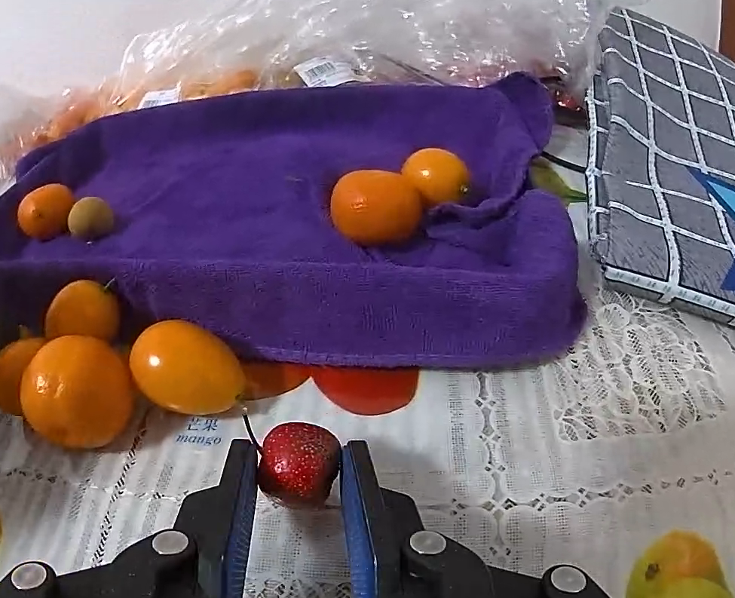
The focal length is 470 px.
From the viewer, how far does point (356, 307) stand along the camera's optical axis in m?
0.15

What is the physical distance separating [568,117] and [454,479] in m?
0.32

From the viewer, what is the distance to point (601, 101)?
0.904 feet

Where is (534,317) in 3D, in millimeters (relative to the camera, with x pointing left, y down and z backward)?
(-55, 5, -146)

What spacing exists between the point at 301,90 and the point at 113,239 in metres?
0.17

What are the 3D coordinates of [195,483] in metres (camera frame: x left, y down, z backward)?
(0.054, 0.059, -0.134)

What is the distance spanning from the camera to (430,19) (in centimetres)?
33.5

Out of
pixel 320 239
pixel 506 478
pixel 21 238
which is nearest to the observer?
pixel 506 478

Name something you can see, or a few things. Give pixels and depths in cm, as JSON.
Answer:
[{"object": "tablecloth", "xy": [554, 470], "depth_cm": 13.1}, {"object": "small red fruit", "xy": [298, 468], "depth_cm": 10.7}]

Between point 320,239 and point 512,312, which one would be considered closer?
point 512,312

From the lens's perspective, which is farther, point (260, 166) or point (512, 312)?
point (260, 166)

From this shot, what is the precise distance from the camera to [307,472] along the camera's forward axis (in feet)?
0.35

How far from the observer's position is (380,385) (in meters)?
0.16

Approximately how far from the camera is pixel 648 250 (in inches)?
6.85

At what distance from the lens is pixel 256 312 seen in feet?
0.52

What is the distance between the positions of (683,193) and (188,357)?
26.2cm

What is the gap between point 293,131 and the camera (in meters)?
0.32

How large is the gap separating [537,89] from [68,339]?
299 mm
